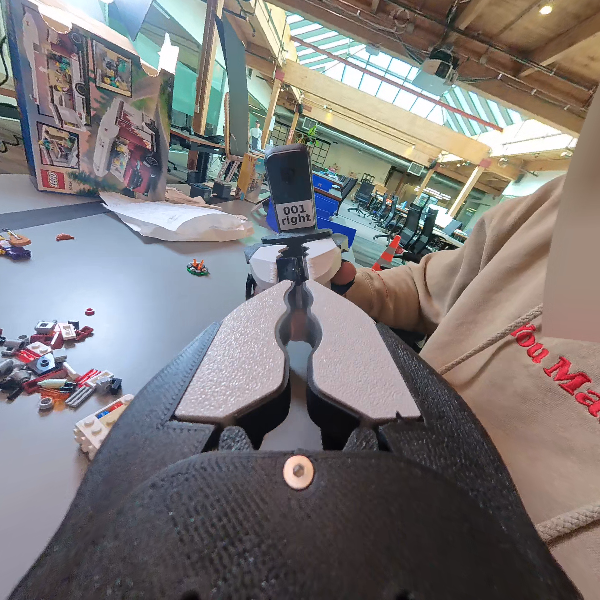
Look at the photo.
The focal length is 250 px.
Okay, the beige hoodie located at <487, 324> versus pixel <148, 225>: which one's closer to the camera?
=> beige hoodie located at <487, 324>
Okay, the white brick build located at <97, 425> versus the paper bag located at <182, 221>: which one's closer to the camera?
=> white brick build
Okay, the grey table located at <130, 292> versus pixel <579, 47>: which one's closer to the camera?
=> grey table located at <130, 292>
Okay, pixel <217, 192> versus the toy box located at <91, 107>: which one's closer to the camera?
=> toy box located at <91, 107>
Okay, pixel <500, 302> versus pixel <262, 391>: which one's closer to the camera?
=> pixel <262, 391>
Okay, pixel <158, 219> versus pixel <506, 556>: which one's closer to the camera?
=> pixel <506, 556>
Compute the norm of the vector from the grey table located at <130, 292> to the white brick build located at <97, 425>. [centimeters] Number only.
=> 19.1
